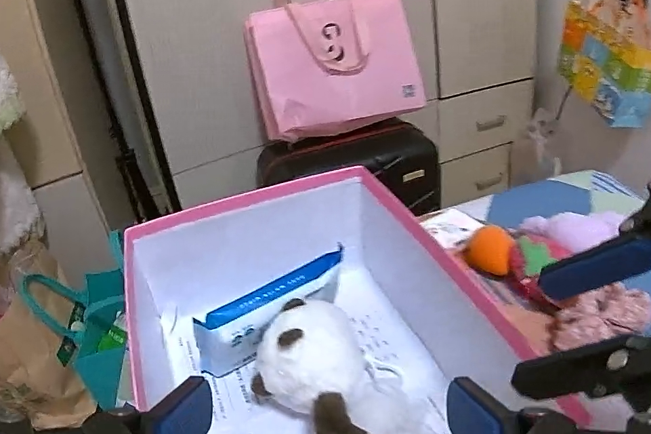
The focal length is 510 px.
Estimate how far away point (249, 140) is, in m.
1.086
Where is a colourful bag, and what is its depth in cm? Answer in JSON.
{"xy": [331, 64], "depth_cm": 94.0}
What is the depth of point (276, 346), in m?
0.329
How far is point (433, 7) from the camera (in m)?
1.071
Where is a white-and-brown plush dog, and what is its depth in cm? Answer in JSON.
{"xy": [312, 367], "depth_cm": 32.2}
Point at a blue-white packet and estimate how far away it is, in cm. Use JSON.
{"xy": [229, 333], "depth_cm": 34.3}
